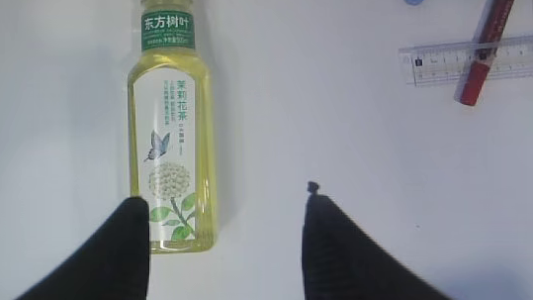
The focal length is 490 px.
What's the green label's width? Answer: ~27 mm.
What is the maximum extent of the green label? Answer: ~39 mm.
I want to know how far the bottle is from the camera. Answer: ~338 mm.
